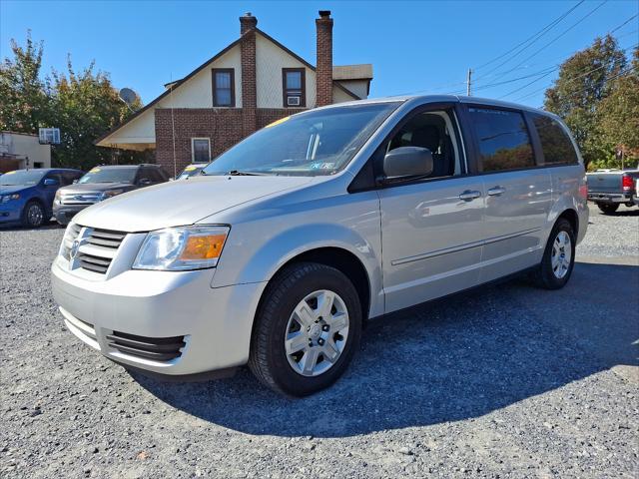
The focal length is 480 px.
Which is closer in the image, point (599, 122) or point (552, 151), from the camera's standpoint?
point (552, 151)

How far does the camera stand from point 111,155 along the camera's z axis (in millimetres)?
33906

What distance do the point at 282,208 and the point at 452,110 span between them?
1.98 meters

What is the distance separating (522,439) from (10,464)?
2485mm

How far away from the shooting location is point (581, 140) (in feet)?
143

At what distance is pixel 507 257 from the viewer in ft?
14.0

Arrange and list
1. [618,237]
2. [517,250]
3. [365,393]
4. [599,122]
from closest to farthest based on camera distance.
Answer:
[365,393] → [517,250] → [618,237] → [599,122]

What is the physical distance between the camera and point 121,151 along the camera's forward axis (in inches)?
1433

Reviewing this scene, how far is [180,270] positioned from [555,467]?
2.00 m

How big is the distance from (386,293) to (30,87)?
36819 millimetres

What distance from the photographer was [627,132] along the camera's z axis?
1037 inches

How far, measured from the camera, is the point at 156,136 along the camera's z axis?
65.4ft

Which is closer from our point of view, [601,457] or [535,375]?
[601,457]

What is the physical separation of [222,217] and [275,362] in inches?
33.3

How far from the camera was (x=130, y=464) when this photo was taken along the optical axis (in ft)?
7.40

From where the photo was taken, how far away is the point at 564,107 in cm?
4744

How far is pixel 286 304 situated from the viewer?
2.62 m

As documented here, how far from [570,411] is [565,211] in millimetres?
2991

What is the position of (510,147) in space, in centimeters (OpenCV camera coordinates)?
(176, -85, 441)

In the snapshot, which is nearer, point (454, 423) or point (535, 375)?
point (454, 423)

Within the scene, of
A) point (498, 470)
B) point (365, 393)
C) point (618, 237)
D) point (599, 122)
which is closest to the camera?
point (498, 470)

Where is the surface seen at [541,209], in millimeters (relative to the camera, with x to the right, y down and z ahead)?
(2155, -295, 4645)

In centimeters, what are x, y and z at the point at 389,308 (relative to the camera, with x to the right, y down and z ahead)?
(48, 47, 327)
